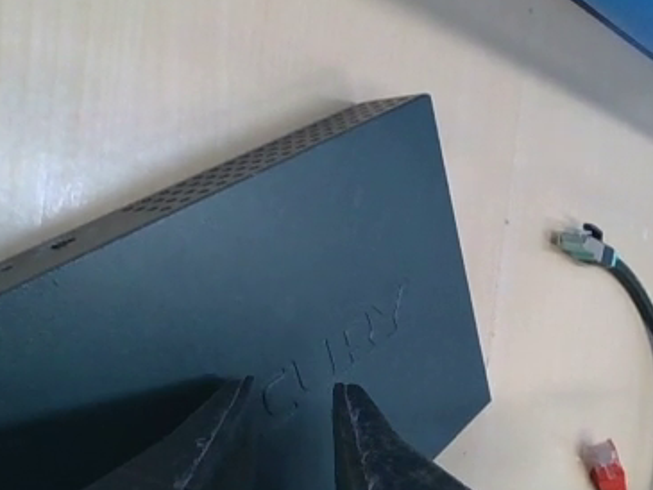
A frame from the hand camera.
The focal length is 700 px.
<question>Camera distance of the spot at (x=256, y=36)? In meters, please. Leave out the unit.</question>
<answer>0.180</answer>
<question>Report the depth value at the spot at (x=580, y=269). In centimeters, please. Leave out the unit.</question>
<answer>31.2</answer>
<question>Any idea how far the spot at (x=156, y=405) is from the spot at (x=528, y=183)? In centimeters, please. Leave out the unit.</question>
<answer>19.0</answer>
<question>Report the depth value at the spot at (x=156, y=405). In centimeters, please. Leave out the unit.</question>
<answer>13.2</answer>
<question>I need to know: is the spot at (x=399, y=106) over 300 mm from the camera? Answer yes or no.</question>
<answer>no</answer>
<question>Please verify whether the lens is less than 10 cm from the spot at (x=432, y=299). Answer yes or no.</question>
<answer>no</answer>
